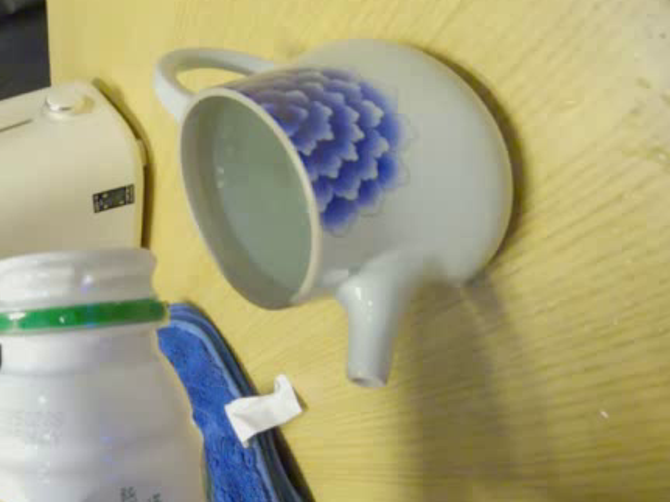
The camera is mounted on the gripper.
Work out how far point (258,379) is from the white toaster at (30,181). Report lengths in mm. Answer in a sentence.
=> Point (258,379) and the white toaster at (30,181) are 200 millimeters apart.
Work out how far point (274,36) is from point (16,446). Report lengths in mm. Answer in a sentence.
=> Point (274,36) and point (16,446) are 201 millimeters apart.
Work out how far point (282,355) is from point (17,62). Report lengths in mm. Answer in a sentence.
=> Point (282,355) and point (17,62) are 535 millimeters apart.
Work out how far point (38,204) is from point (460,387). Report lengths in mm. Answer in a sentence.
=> Point (38,204) and point (460,387) are 257 millimeters apart.
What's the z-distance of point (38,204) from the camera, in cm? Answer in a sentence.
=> Point (38,204) is at a depth of 26.2 centimeters.
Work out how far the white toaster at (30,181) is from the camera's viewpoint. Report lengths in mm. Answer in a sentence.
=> In this image, the depth of the white toaster at (30,181) is roughly 255 millimeters.
